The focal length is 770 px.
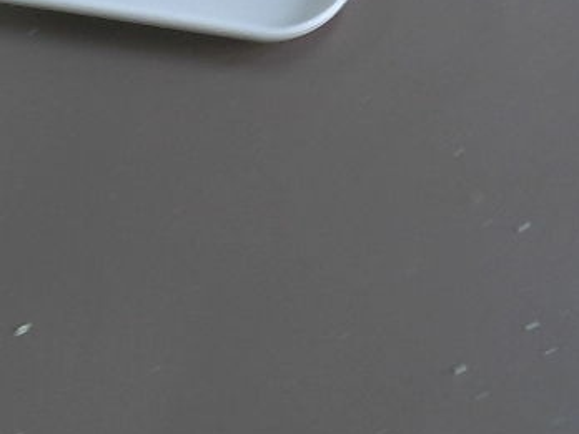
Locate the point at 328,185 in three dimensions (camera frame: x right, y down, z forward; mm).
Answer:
(15, -13, 309)

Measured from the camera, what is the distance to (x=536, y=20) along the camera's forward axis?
315 mm

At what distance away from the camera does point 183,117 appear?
318 mm

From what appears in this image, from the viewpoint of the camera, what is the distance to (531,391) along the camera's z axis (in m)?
0.29

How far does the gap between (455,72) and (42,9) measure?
17.7 centimetres

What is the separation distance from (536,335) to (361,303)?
2.56 inches

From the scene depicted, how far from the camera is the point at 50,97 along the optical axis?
0.32 metres

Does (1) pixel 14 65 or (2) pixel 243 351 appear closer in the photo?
(2) pixel 243 351

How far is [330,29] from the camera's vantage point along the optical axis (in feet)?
1.05

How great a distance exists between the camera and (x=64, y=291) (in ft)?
1.01

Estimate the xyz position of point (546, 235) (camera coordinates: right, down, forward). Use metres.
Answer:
(0.097, 0.007, 0.301)

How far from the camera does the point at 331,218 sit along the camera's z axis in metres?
0.31

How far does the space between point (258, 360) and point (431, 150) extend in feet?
0.35

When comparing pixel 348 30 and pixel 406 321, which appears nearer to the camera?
pixel 406 321

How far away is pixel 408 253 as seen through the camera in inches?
11.93

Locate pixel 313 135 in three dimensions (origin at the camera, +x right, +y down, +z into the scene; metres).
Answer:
(0.010, -0.033, 0.313)

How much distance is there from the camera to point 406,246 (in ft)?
0.99

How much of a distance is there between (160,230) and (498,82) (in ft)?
0.48

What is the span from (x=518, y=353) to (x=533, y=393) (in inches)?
0.60

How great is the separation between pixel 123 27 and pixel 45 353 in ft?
0.46
